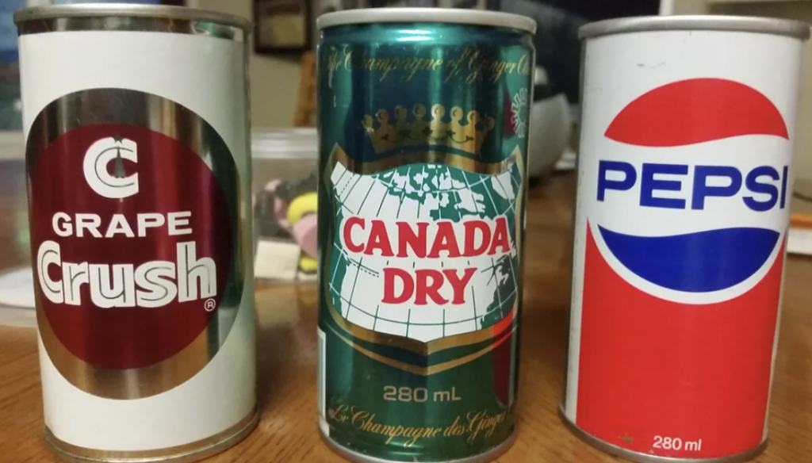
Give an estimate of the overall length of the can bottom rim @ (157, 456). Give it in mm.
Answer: 55
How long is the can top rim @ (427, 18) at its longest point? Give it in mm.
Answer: 56
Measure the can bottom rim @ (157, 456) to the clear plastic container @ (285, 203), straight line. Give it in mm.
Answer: 233
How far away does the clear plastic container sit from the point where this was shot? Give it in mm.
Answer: 526
